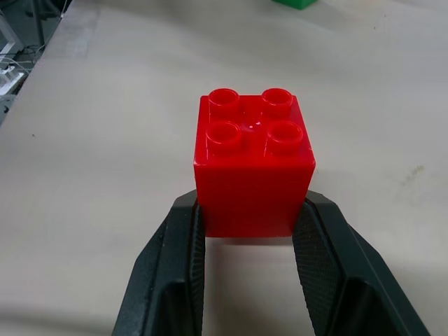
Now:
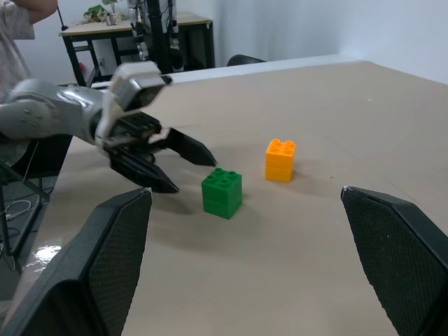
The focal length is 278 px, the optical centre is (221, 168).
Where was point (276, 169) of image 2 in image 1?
out of view
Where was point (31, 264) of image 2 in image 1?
[63, 22]
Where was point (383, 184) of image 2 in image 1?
out of view
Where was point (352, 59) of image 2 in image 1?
out of view
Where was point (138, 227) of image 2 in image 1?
on the gripper
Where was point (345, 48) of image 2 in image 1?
out of view
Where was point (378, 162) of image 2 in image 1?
out of view
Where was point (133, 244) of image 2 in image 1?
on the gripper
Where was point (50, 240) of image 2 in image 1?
[84, 7]
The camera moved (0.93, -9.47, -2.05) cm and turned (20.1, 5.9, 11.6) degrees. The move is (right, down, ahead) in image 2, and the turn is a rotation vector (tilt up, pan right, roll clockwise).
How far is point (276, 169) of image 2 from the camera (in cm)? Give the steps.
In image 1: out of view, so can't triangulate
Depth ~ 32.3 cm
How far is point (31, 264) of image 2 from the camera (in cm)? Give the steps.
In image 1: (63, 22)
Lens distortion: small
Corrected for the turn = (63, 22) rotated by (-20.1, -5.9, -11.6) degrees = (24, 160)
Parallax in y = 160 - 264 = -104 px
Pixels from centre = 160 - 168 = -8 px
Depth = (focal length * move down - pixels from centre * move ahead) / parallax = (278 * (-9.47) - (-8) * (-2.05)) / (-104) = (-2632.66 - 16.4) / (-104) = -2649.06 / (-104) = 25.5 cm
